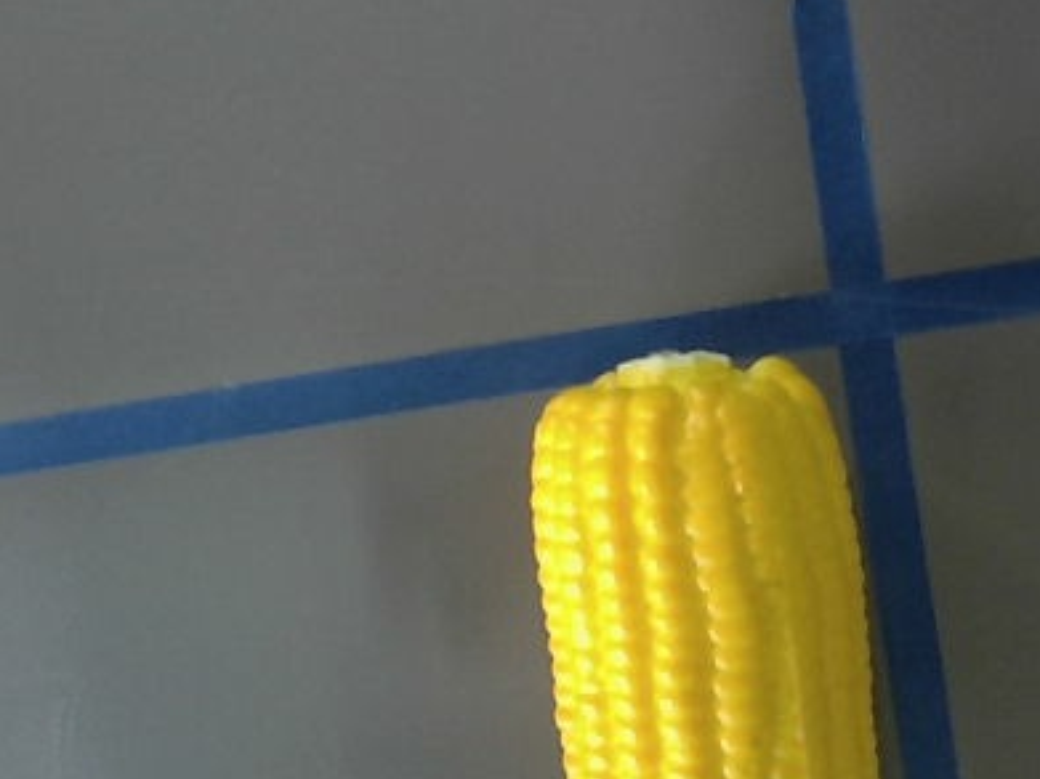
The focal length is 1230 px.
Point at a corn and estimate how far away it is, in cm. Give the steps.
Pixel: (700, 564)
Edges: (563, 746), (870, 715)
Size in the image = sqrt((870 - 563)^2 + (746 - 715)^2) = 309 px
Real size ≈ 4.9 cm
Depth = focal length * real size / size in the image = 1230 * 4.9 / 309 = 19.5 cm
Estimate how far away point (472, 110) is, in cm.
22.1
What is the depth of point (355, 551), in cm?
22.8
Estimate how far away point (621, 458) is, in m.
0.182
